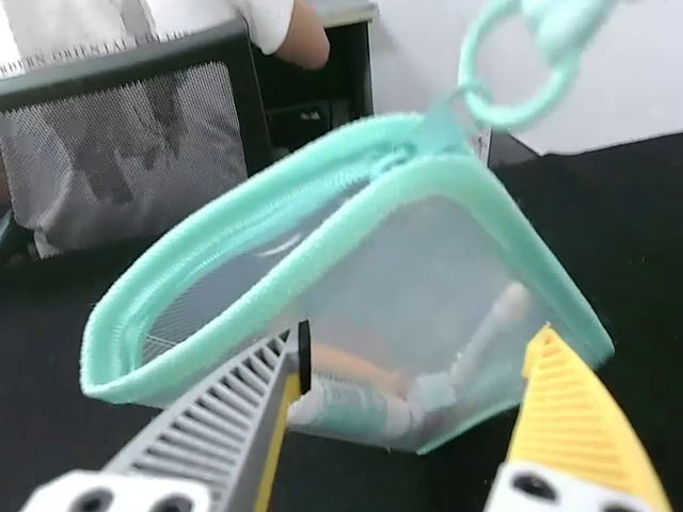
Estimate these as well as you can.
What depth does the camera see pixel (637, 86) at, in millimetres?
approximately 951 mm
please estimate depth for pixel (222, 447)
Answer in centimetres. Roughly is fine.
approximately 9 cm
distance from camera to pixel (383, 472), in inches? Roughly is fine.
approximately 11 in
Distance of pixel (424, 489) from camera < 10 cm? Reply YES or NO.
NO
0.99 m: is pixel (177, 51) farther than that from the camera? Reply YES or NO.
NO
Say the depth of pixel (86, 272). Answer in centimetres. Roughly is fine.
approximately 47 cm
